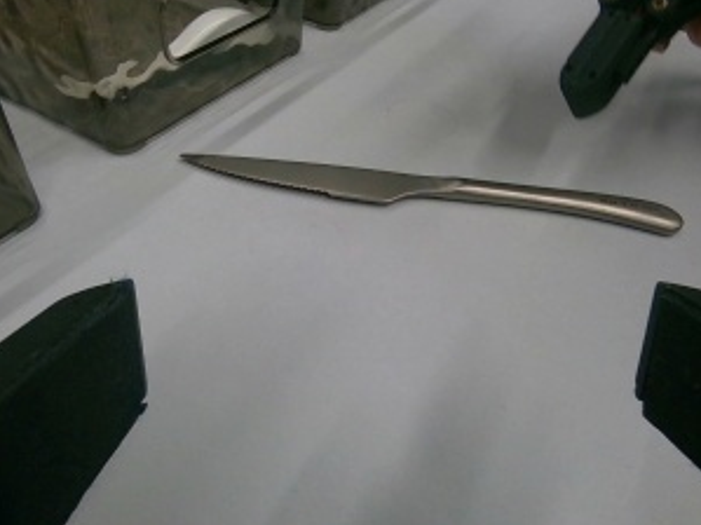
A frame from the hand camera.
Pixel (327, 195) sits 22.8 cm from the camera.
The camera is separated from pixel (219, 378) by 16.2 cm.
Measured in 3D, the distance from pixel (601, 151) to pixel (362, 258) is 16.5 cm.
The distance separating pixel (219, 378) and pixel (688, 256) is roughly 20.9 cm.
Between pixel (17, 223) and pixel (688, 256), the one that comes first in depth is pixel (17, 223).
